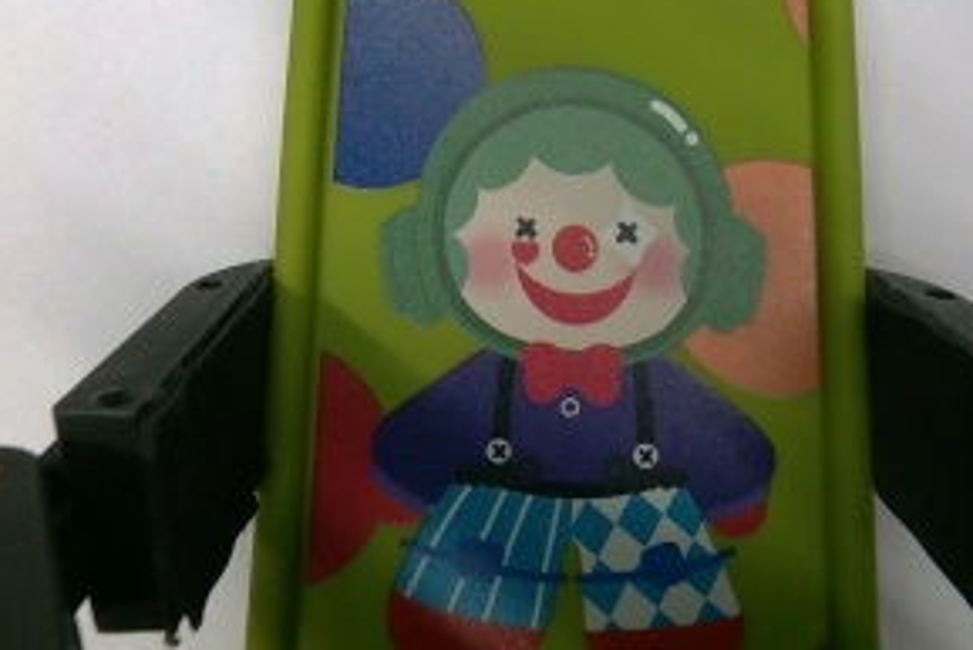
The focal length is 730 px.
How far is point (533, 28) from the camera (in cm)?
8.6
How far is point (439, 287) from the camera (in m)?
0.081
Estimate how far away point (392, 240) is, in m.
0.082
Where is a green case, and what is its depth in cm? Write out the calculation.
Location: (570, 442)
Opposite edges: (277, 249), (860, 249)
Span in pixels = 860 − 277 = 583 px
Physical span ≈ 6.5 cm
Distance = focal length × physical span ÷ span in pixels = 730 × 6.5 ÷ 583 = 8.1 cm
